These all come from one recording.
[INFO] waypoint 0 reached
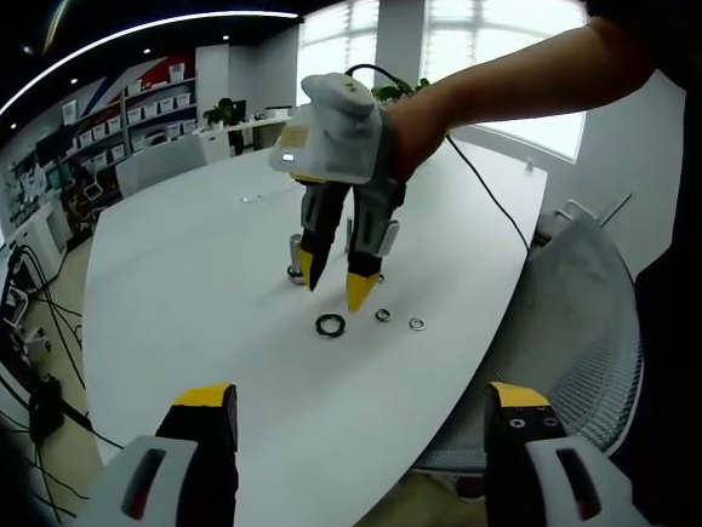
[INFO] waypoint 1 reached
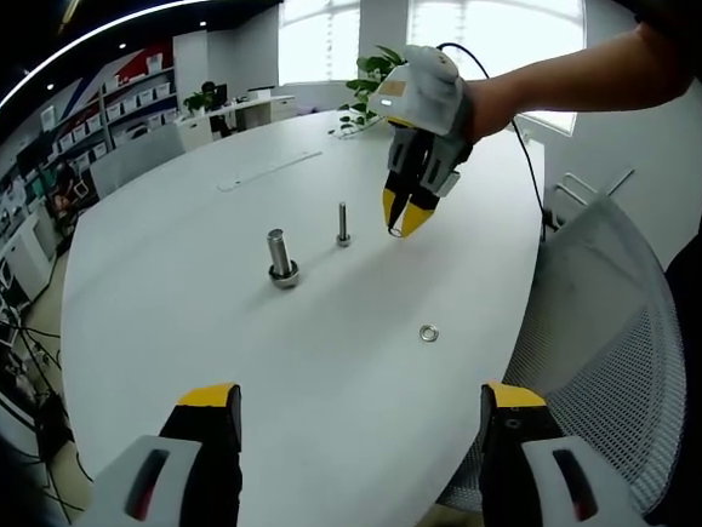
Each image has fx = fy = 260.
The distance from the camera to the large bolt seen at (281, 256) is 26 centimetres.
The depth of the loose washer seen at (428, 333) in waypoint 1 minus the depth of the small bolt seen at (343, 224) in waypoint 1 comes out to -9 centimetres.
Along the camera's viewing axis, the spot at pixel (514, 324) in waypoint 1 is 24 centimetres out.
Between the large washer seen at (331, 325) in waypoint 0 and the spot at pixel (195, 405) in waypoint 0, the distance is 22 centimetres.
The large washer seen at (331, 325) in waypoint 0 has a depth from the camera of 29 centimetres.
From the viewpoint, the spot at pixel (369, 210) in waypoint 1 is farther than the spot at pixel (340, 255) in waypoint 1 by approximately 9 centimetres.
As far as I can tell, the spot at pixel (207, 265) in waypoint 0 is 37 centimetres from the camera.
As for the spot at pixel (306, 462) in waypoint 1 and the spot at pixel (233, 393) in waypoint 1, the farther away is the spot at pixel (306, 462) in waypoint 1.
